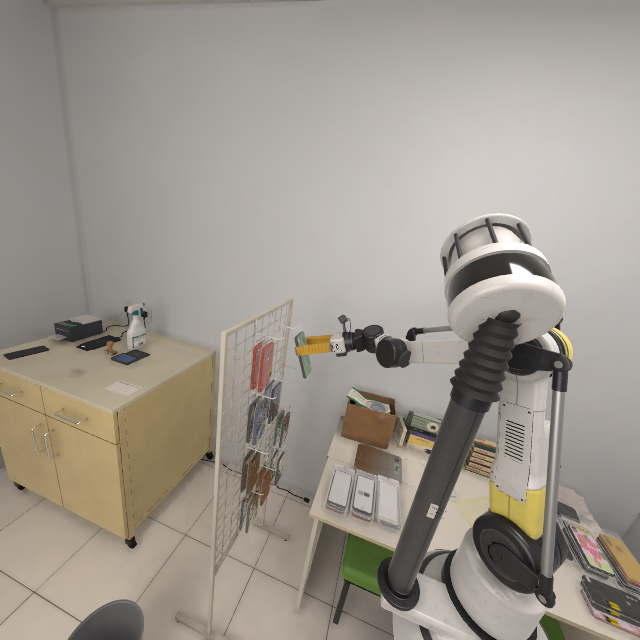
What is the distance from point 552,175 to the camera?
105.0cm

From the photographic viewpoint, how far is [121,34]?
1372 millimetres

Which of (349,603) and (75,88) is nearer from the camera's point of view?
(349,603)

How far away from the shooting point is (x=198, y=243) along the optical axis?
5.140 ft

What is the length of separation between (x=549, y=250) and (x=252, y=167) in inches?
55.33

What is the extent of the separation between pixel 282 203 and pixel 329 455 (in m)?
1.273

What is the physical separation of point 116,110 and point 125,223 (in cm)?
59.6

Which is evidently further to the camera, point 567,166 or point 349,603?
point 349,603

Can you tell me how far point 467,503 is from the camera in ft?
3.834

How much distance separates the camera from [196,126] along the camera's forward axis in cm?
138.9

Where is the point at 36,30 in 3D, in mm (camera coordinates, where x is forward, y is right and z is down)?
(1394, -1470, -1502)

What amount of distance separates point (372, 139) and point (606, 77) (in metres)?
0.811

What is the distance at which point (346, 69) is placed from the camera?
1.145m

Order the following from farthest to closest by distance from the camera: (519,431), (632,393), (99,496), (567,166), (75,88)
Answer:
(75,88) → (99,496) → (632,393) → (567,166) → (519,431)

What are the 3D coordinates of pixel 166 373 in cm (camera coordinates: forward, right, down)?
(141.3, -80.7, 28.1)

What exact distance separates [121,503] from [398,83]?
2248 millimetres

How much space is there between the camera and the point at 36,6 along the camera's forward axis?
1.374 meters

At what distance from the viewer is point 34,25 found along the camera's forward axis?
4.538 ft

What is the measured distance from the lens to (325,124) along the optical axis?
1.222 m

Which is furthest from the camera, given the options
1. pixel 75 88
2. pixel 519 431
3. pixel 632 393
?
pixel 75 88

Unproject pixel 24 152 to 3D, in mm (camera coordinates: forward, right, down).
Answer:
(1456, -1602, -908)

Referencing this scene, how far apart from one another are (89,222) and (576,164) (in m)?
2.582

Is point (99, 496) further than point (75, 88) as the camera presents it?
No
